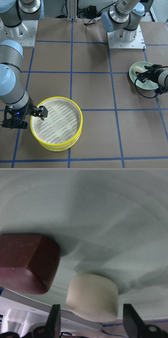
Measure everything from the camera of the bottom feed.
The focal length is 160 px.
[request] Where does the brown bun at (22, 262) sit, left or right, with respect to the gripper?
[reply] Left
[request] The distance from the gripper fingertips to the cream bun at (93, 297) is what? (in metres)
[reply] Roughly 0.029 m
